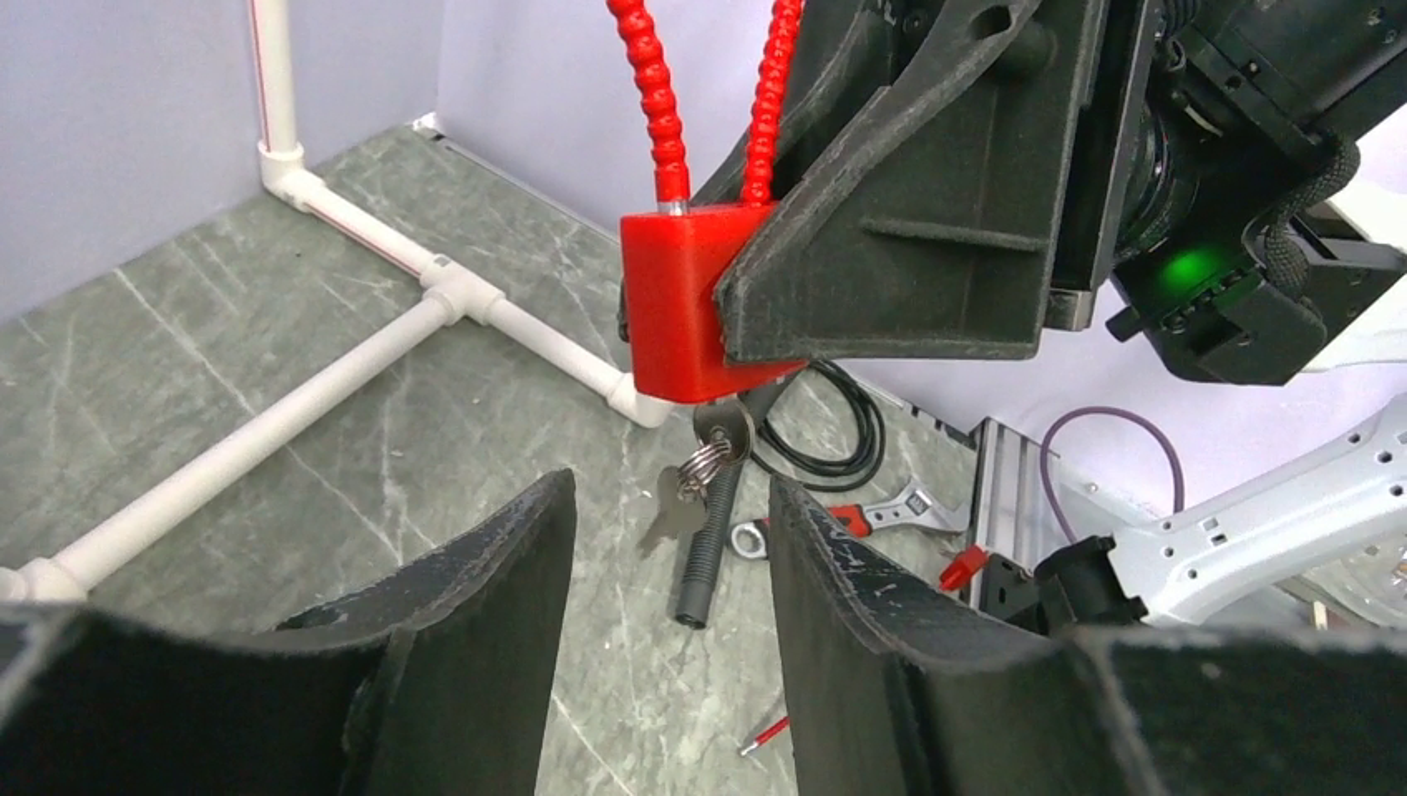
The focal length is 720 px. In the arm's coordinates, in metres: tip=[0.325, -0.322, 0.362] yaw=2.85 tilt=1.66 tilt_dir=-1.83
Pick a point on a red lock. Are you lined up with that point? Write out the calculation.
Red lock: pixel (676, 302)
Where the gripper would land, going straight down: (672, 486)
Offset right in the picture ≈ -0.015 m
Offset up in the picture ≈ -0.002 m
Picture right, in the arm's axes = (cos(yaw), sin(yaw)) = (cos(2.85), sin(2.85)) = (-0.958, 0.287)
Picture up, in the arm's axes = (-sin(yaw), cos(yaw)) = (-0.287, -0.958)
Move = offset right * picture right + offset up * picture up = -0.015 * (-0.958, 0.287) + (-0.002) * (-0.287, -0.958) = (0.015, -0.002) m
Target = tip + move = (0.325, -0.322) + (0.015, -0.002) = (0.340, -0.324) m
Length of the move = sqrt(0.015^2 + (-0.002)^2) = 0.015 m
Lined up (within 0.02 m)? 0.015 < 0.02, so yes
